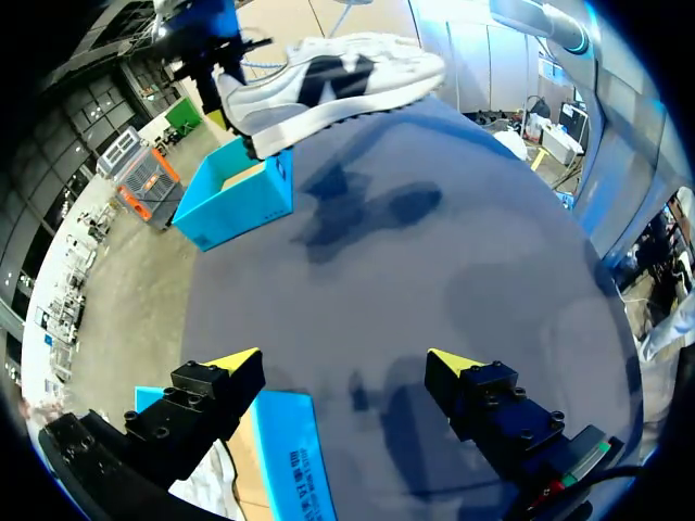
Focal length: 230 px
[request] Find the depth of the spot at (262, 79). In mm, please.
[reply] Close to 166 mm.
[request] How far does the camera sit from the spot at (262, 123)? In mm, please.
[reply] 202 mm or so.
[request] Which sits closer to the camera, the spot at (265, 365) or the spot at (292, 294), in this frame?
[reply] Looks like the spot at (265, 365).
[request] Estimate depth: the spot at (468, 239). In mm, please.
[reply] 378 mm.
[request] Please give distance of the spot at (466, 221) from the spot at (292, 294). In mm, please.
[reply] Just about 362 mm.
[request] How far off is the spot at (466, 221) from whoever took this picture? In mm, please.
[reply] Somewhere near 398 mm.
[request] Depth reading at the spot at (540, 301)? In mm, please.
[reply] The camera is 279 mm from the spot at (540, 301).
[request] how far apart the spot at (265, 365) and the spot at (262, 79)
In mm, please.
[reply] Close to 415 mm.
